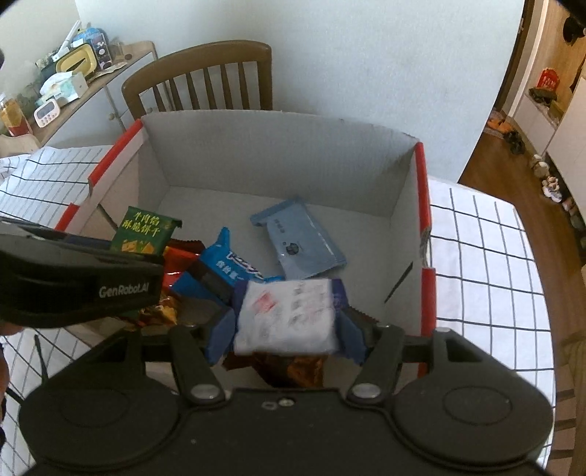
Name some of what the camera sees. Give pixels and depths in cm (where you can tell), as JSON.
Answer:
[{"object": "brown wrapper", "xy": [296, 368], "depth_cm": 15.2}, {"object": "dark blue packet", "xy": [227, 263], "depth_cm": 20.5}, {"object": "pale blue sachet", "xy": [298, 240], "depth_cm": 25.0}, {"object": "white pouch", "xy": [285, 317]}]

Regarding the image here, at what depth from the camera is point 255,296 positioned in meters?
0.154

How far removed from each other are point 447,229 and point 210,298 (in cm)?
26.0

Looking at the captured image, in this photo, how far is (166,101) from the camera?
27.36 inches

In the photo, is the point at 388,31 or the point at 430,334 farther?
the point at 388,31

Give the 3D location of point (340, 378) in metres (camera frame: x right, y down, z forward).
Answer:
(0.043, 0.105, 0.201)

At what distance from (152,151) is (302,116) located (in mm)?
172

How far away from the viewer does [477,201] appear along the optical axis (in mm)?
295

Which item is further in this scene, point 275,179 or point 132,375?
point 275,179

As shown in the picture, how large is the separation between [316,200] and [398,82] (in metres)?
0.784

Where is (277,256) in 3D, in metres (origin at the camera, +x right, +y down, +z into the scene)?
(-0.008, 0.006, 0.246)

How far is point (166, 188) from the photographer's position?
311mm

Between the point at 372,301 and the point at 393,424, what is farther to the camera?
the point at 372,301

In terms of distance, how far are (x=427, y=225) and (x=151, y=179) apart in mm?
281

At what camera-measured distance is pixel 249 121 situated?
0.223 metres

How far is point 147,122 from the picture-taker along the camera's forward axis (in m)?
0.236

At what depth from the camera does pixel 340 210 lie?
0.286m

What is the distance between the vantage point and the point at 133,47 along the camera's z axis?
0.691 meters
